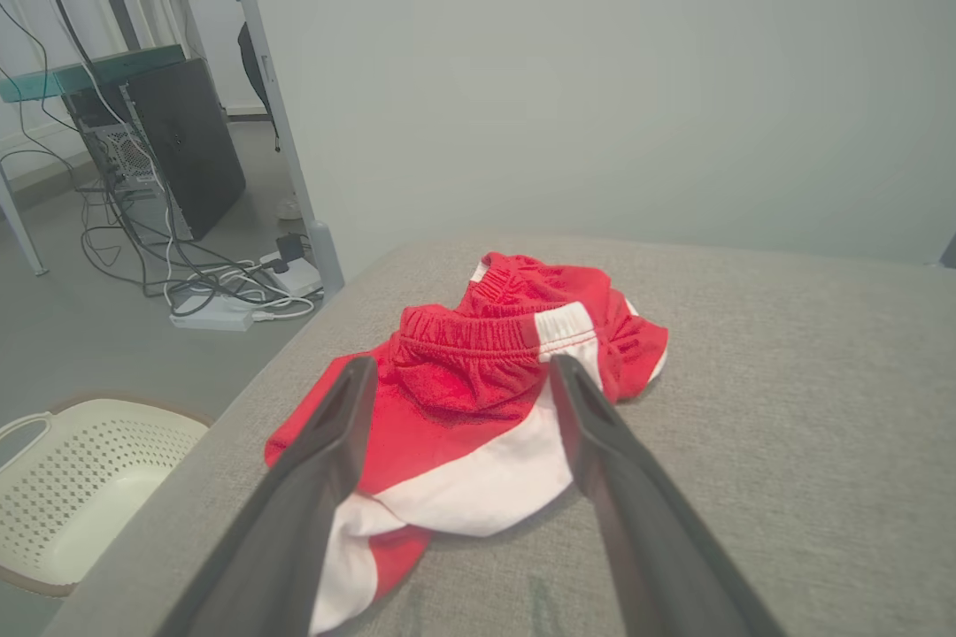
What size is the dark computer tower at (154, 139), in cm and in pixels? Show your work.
Real size: about 45.9 cm
Edge pixels: (133, 76), (189, 239)
Apparent size = sqrt((189 - 133)^2 + (239 - 76)^2) = 172 px
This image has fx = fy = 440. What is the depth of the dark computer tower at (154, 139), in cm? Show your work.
Depth = focal length * real size / apparent size = 440 * 45.9 / 172 = 117.4 cm
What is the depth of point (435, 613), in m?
0.163
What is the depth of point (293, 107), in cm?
66.9
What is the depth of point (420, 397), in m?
0.201
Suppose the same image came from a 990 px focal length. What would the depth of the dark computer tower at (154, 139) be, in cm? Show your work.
Depth = focal length * real size / apparent size = 990 * 45.9 / 172 = 264.2 cm
